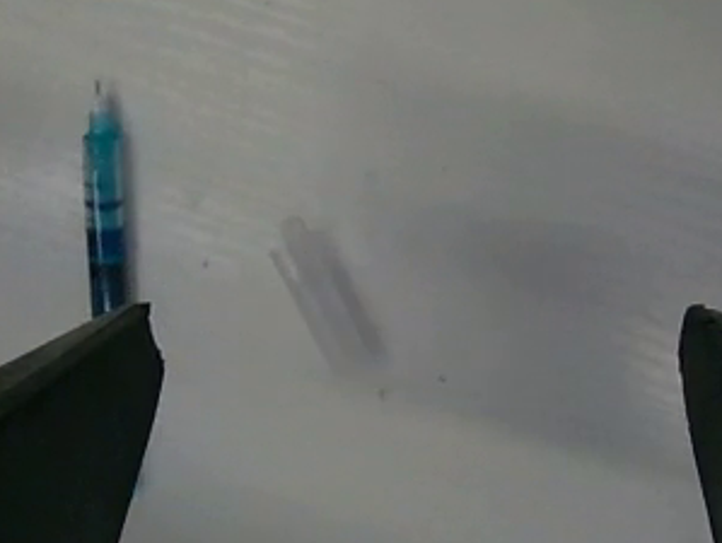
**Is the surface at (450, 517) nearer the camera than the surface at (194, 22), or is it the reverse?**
the surface at (194, 22)

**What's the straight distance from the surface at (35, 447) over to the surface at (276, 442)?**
roughly 17.0 cm

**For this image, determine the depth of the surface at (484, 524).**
roughly 27.8 cm

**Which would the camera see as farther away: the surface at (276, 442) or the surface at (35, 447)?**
the surface at (276, 442)

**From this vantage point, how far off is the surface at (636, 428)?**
roughly 25.9 cm

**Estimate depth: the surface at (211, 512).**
roughly 29.1 cm

